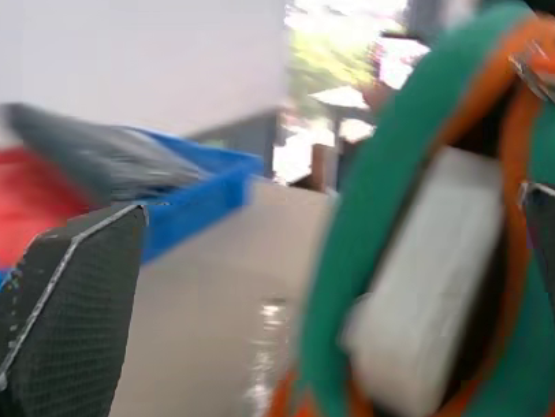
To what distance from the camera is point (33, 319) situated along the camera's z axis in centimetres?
6.2

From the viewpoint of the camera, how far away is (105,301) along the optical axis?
81 mm

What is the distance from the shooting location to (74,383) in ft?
0.232

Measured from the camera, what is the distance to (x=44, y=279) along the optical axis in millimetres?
67

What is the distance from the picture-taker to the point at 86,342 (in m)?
0.074

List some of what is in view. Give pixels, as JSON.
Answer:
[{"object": "white box", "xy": [431, 286]}]

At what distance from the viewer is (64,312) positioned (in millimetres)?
68

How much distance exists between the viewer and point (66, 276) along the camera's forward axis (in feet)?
0.226
